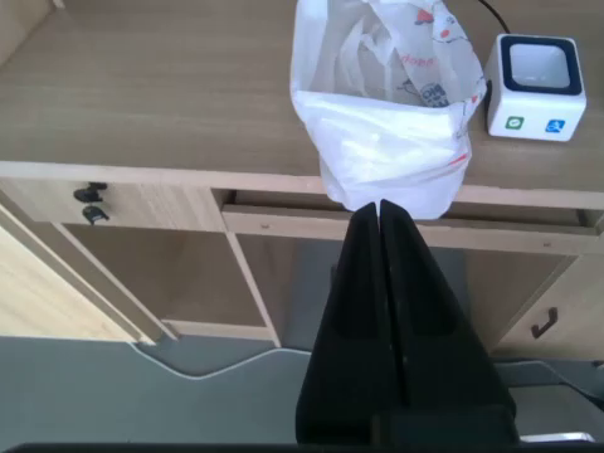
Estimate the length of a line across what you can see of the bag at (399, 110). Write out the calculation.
Real size ≈ 16.3 cm
Opposite edges: (295, 110), (475, 110)
Size in pixels = 475 − 295 = 180 px
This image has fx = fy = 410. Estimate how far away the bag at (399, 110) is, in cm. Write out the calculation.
Distance = focal length × real size ÷ size in pixels = 410 × 16.3 ÷ 180 = 37.1 cm
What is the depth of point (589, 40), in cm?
58.2
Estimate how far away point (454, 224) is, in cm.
51.3
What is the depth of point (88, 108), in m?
0.496
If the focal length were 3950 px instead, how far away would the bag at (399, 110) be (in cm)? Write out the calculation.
Distance = focal length × real size ÷ size in pixels = 3950 × 16.3 ÷ 180 = 357.7 cm
